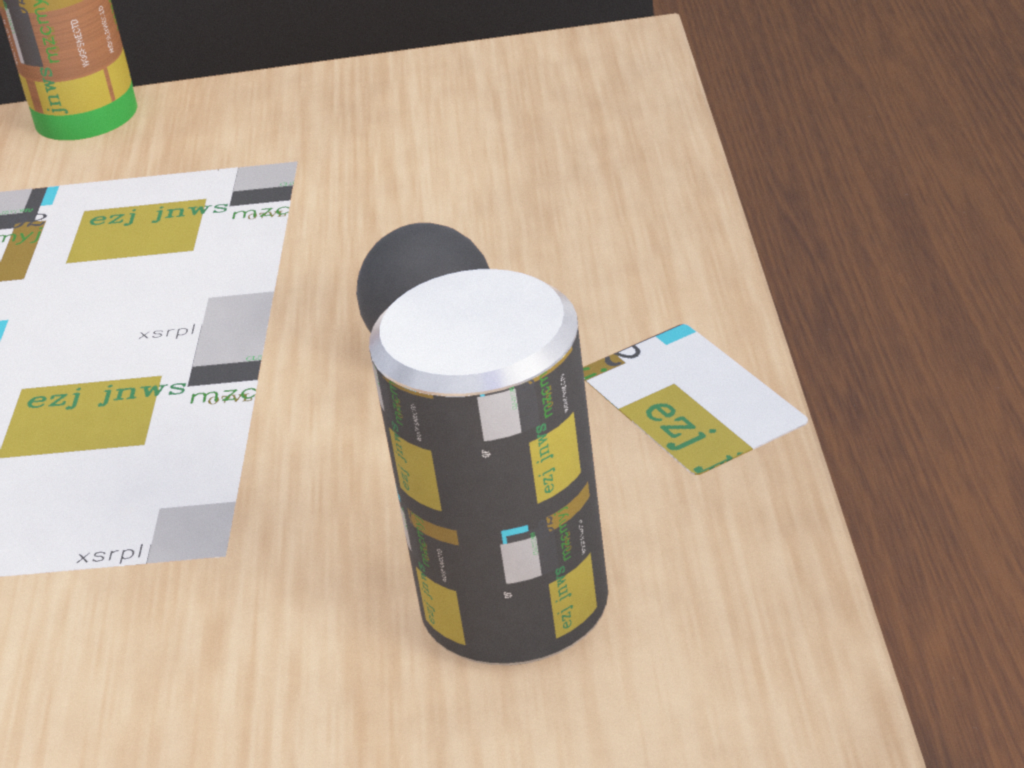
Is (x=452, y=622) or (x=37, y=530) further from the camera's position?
(x=37, y=530)

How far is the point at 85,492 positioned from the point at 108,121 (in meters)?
0.308

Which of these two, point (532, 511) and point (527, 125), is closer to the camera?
point (532, 511)

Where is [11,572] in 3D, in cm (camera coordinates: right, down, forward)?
(-18.8, 7.1, 71.1)

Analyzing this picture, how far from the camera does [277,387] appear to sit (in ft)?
2.588

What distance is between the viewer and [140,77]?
1.304 m

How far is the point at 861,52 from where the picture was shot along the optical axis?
2.575 meters

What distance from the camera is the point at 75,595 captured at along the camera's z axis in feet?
2.285

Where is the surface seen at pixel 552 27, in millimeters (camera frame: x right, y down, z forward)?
(28, -245, 1304)

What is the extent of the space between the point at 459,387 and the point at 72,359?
1.012 ft

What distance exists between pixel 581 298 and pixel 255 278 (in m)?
0.153

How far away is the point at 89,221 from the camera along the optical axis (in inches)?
36.20

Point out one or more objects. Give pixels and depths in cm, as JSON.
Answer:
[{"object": "can", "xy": [493, 463], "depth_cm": 58.5}]

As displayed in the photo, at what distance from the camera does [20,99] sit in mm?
1308

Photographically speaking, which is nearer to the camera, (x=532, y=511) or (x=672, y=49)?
(x=532, y=511)

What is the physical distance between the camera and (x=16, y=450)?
2.538ft

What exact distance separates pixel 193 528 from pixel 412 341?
174mm

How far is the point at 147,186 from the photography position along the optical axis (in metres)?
0.941
